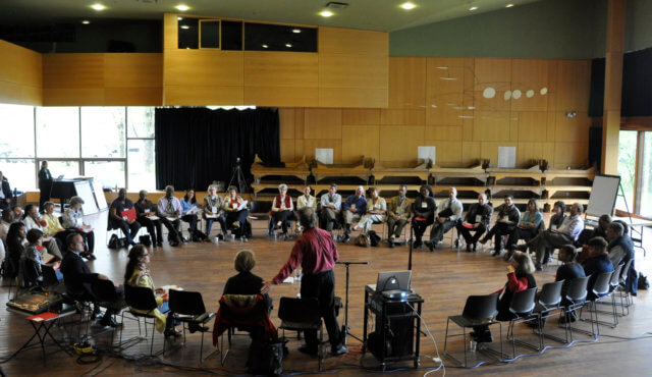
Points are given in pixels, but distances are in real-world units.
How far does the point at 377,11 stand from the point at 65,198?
835cm

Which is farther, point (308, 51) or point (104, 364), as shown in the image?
point (308, 51)

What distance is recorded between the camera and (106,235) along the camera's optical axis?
34.7 feet

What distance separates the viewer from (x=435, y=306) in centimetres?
680

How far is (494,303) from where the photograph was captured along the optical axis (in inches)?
211

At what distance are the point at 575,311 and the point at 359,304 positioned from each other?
8.47 feet

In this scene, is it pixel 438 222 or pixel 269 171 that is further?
pixel 269 171

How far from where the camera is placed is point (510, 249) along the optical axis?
941cm

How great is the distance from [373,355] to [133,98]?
11.2 meters

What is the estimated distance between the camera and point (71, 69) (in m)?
14.1

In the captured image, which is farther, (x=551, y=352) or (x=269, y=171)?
(x=269, y=171)

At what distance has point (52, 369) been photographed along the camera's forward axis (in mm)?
4957

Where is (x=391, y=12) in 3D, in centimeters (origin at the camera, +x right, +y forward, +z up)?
(143, 1198, 382)

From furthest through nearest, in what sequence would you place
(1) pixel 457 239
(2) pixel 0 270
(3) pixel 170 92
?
(3) pixel 170 92, (1) pixel 457 239, (2) pixel 0 270

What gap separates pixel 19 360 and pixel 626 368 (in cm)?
564

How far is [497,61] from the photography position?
14680mm

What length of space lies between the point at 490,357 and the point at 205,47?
10.4 meters

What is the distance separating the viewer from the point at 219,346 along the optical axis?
18.1 ft

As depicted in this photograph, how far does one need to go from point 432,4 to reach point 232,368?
915 cm

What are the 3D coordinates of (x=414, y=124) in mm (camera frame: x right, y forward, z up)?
(2340, 14648, 1690)

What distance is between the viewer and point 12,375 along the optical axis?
481 cm

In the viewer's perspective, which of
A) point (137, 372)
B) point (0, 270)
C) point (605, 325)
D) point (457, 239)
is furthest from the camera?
point (457, 239)

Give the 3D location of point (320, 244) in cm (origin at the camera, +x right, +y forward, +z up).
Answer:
(-5, 521, -52)
